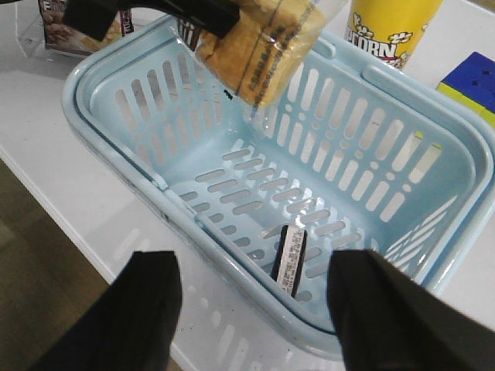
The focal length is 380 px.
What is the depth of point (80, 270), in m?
1.281
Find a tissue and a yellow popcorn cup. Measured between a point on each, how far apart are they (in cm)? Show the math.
Tissue: at (291, 259), depth ~ 36.6 cm
Yellow popcorn cup: at (387, 26), depth ~ 46.7 cm
Difference across the image ~ 29.1 cm
Depth difference = 46.7 - 36.6 = 10.1 cm
Distance = sqrt(difference across the image**2 + depth difference**2) = sqrt(29.1**2 + 10.1**2) = 30.8 cm
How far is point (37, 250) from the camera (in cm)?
131.5
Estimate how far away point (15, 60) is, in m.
0.591
